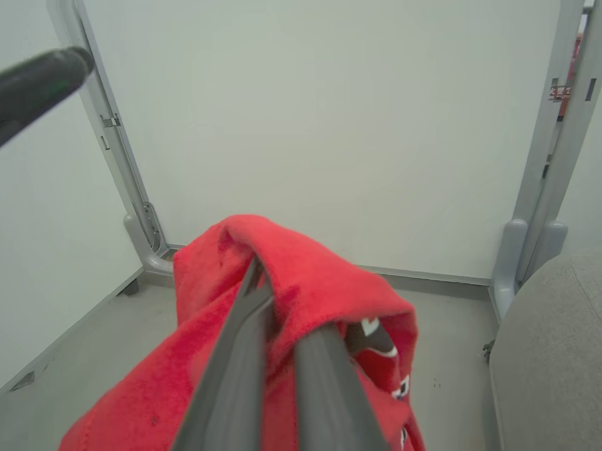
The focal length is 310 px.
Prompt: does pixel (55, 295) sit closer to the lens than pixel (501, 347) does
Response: no

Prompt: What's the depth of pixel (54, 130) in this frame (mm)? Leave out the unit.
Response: 594

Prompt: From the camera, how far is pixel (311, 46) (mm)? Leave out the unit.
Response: 590

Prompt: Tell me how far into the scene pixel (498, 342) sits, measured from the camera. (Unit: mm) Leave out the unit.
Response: 485

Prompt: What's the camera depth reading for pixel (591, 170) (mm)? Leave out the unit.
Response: 565

